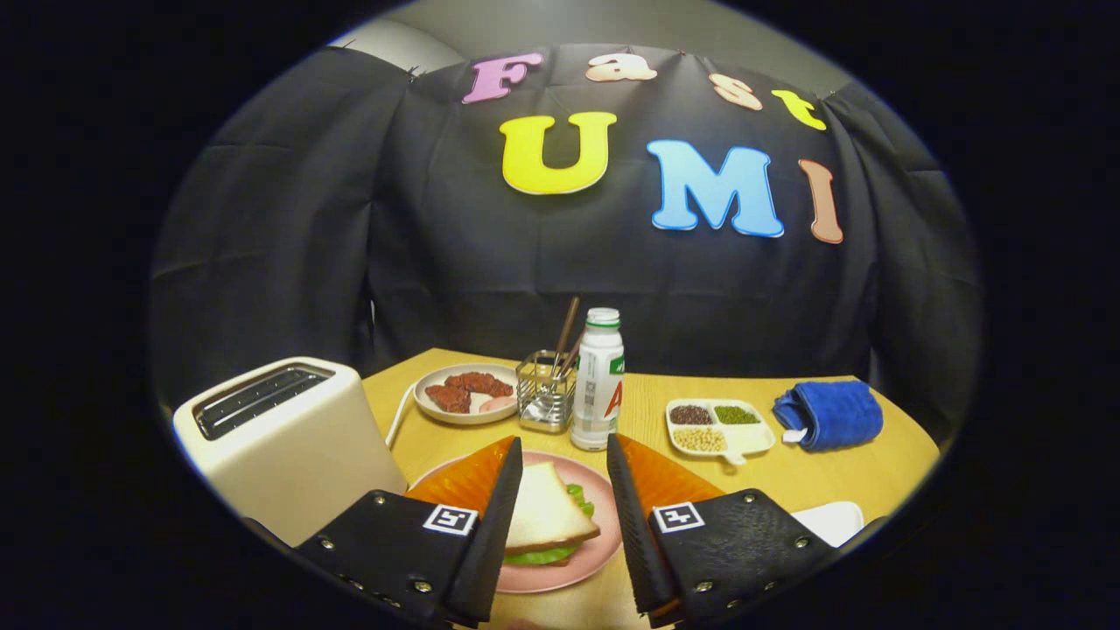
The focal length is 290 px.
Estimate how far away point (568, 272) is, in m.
0.67
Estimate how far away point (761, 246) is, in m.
0.58
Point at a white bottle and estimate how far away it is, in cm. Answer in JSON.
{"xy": [600, 368], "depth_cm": 31.7}
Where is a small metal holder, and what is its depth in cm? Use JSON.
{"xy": [542, 388], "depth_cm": 39.1}
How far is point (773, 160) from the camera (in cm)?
49.5
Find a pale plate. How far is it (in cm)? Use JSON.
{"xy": [503, 373], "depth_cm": 55.6}
